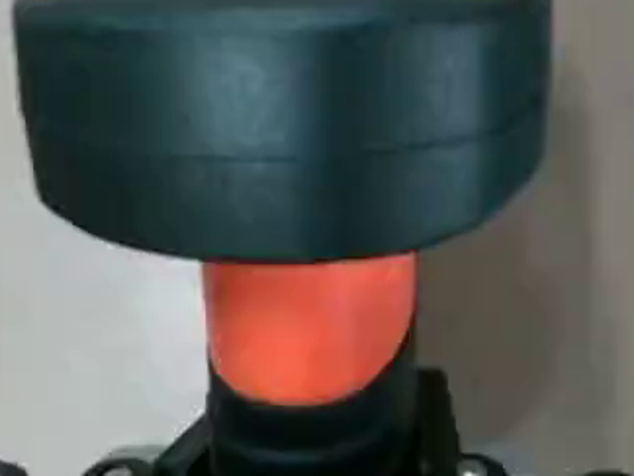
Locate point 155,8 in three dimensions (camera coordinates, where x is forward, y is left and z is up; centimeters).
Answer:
(7.5, 1.6, 2.3)

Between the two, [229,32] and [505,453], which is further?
[505,453]

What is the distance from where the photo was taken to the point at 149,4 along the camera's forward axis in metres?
0.075

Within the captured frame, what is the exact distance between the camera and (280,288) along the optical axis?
0.335 feet

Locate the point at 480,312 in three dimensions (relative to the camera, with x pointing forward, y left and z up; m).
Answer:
(0.216, -0.047, -0.021)

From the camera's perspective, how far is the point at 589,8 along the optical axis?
189 mm

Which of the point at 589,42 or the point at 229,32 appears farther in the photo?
the point at 589,42

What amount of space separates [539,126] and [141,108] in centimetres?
4.5

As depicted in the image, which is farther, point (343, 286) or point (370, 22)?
point (343, 286)

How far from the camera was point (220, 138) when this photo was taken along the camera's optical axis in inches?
3.03

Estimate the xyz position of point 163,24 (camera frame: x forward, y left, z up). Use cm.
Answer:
(7.4, 1.5, 2.1)

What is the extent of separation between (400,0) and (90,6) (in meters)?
0.031

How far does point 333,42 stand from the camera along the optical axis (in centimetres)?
7.2

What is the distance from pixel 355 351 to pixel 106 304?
0.145 metres

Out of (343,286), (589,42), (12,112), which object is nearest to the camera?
(343,286)

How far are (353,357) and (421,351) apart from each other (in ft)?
0.388

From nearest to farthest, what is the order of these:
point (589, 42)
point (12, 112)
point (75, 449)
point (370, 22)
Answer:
point (370, 22), point (589, 42), point (12, 112), point (75, 449)

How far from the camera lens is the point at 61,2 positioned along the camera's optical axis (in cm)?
8.0

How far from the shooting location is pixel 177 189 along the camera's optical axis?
0.263ft

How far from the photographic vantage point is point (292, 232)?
8.1 centimetres

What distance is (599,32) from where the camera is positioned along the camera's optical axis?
19.0 centimetres

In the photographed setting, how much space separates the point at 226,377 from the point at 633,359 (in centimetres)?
14.4

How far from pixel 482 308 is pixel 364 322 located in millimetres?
116
